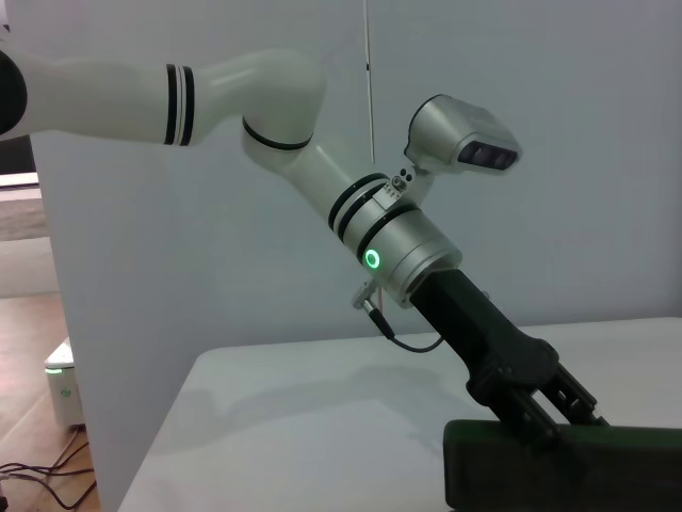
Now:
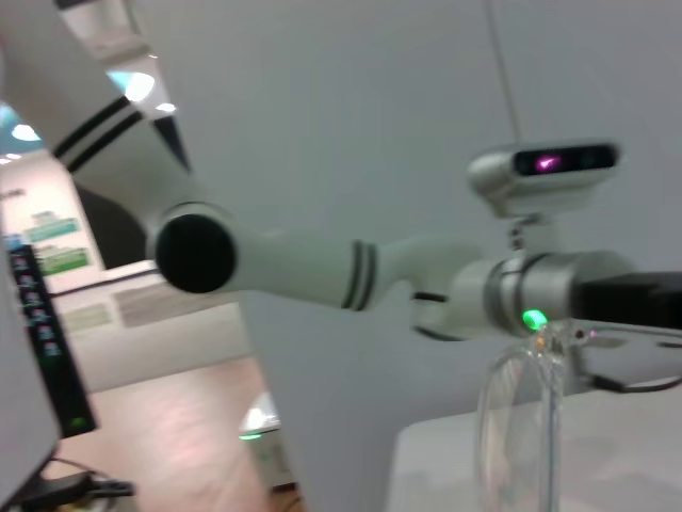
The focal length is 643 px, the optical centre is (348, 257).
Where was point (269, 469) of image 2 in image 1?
[69, 407]
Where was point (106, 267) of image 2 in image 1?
out of view
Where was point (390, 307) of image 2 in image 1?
[209, 227]
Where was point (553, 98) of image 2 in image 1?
[402, 42]
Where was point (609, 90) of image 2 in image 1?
[454, 46]
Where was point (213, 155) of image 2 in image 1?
[33, 21]
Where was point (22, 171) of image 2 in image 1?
out of view
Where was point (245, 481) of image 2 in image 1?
[42, 417]
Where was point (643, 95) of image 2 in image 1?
[483, 58]
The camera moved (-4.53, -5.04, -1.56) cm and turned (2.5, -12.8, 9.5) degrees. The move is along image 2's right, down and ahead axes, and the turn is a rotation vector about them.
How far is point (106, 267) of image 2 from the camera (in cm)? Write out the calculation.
Match in image 1: out of view, so can't triangulate
Depth by eye ≈ 713.7 cm
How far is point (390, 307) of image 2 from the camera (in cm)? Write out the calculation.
Match in image 1: (209, 227)
Lens distortion: small
Without the rotation = (209, 227) rotated by (-2.5, 12.8, -9.5) degrees = (354, 266)
Parallax in y = 266 - 307 = -41 px
Pixels from centre = 266 - 257 = 9 px
Depth = (focal length * move down - pixels from centre * move ahead) / parallax = (643 * (-5.04) - 9 * (-1.56)) / (-41) = (-3240.72 - (-14.04)) / (-41) = -3226.68 / (-41) = 78.7 cm
